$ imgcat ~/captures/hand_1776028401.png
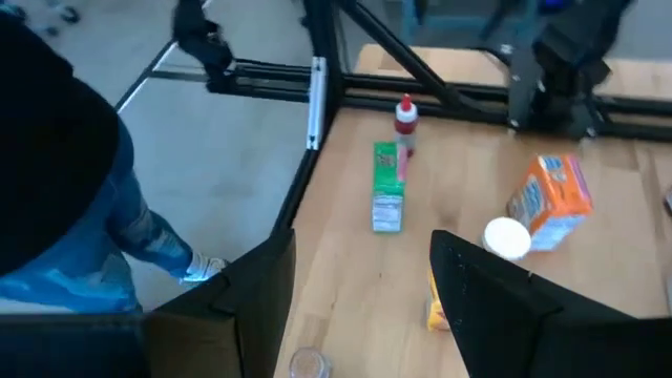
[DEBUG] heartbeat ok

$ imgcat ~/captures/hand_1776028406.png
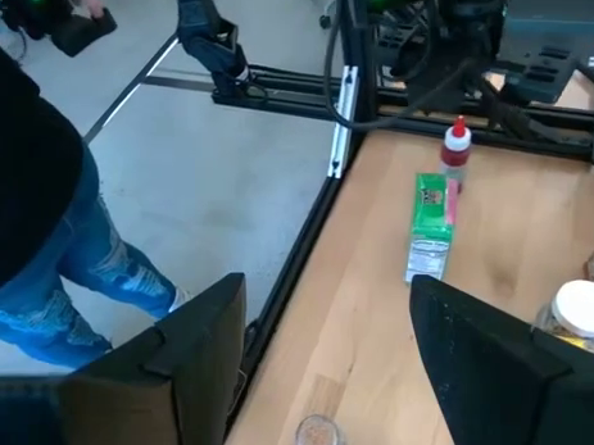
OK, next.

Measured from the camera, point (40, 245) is 0.65m away.
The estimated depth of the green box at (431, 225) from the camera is 0.39m.
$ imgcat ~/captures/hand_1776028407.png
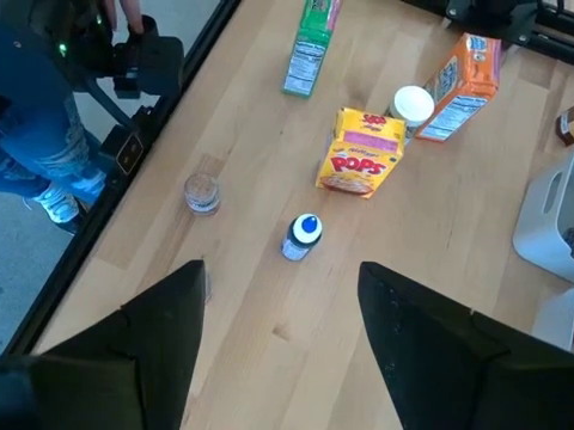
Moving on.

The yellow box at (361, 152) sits 0.41m from the camera.
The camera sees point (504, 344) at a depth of 0.07m.
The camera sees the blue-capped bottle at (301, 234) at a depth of 0.39m.
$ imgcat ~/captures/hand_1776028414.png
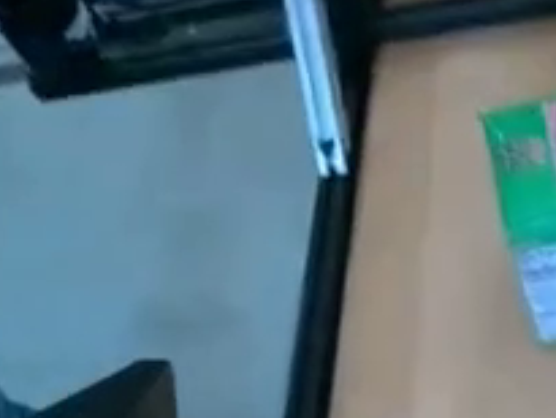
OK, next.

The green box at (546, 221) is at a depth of 0.36m.
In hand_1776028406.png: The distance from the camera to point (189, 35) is 0.63m.
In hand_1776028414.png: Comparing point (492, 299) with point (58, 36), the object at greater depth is point (58, 36).
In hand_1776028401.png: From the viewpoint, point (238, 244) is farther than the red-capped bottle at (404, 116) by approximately 0.98m.
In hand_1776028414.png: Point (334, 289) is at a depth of 0.54m.
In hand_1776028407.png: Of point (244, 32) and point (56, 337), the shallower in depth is point (56, 337).
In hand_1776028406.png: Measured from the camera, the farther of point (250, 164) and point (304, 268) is point (250, 164).
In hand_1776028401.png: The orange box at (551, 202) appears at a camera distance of 0.35m.
